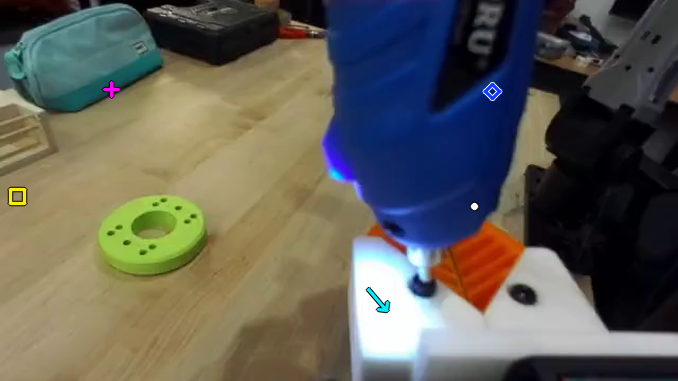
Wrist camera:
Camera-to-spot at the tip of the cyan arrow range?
0.093 m.
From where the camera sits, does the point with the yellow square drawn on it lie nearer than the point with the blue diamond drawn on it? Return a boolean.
False
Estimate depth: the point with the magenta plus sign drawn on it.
0.556 m.
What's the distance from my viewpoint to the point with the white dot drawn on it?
0.119 m.
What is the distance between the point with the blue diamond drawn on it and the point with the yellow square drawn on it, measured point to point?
0.451 m.
